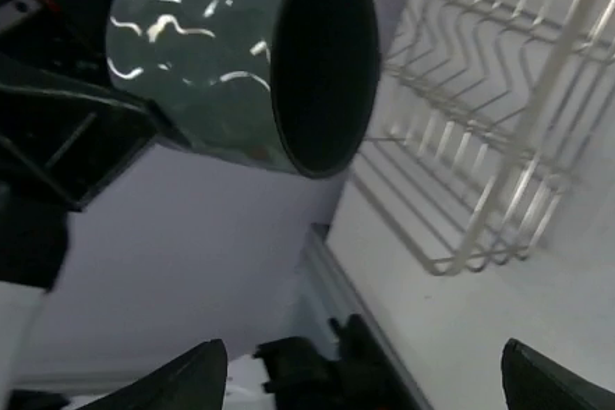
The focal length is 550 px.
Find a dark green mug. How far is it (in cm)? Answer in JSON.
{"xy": [251, 45], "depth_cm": 18.6}
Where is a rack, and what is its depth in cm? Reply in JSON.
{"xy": [530, 14], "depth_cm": 48.9}
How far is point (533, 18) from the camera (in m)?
0.486
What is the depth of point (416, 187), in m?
0.621
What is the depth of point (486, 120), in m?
0.530
